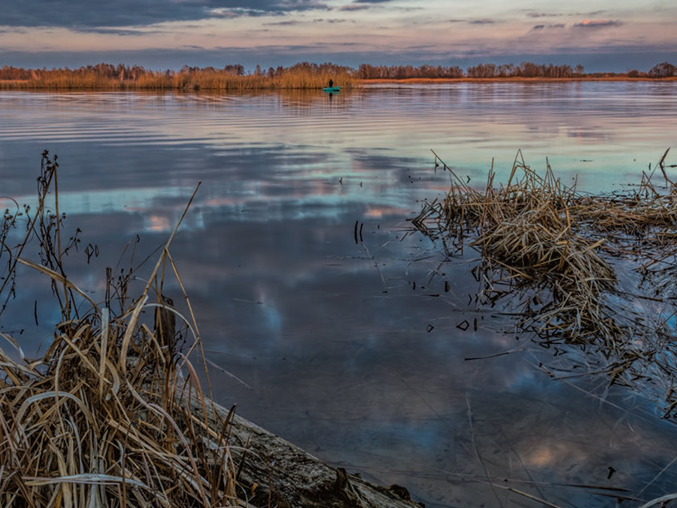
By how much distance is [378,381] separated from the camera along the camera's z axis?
13.7 feet

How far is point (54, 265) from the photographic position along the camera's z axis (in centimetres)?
621

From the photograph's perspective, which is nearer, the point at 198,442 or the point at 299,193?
the point at 198,442

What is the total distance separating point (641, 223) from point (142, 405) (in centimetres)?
739

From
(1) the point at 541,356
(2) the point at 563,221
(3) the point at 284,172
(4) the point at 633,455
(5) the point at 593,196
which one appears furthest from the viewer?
(3) the point at 284,172

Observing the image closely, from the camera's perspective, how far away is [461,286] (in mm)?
6164

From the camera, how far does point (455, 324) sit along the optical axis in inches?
206

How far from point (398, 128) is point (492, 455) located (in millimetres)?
18429

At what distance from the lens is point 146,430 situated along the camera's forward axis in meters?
2.56

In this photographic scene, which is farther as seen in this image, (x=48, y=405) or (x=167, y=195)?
(x=167, y=195)

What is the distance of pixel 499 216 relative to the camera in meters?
7.43

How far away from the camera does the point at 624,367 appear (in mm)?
4464

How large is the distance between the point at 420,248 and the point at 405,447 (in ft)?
13.5

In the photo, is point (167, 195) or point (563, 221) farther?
point (167, 195)

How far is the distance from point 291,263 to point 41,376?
13.7 ft

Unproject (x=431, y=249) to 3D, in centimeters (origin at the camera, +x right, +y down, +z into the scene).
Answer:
(108, -6, 735)

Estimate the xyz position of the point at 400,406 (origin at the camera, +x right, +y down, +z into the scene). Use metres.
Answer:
(0.38, 0.93, 3.88)

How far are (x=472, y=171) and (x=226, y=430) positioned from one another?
34.5 ft

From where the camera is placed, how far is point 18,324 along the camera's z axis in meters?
4.82

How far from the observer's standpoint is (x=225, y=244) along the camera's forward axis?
24.1ft

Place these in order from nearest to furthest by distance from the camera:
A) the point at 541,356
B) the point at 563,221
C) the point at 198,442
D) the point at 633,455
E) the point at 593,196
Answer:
1. the point at 198,442
2. the point at 633,455
3. the point at 541,356
4. the point at 563,221
5. the point at 593,196

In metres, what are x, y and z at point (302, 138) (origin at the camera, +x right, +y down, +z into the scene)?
(-1.04, -3.33, 17.80)

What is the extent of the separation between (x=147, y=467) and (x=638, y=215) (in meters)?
7.62
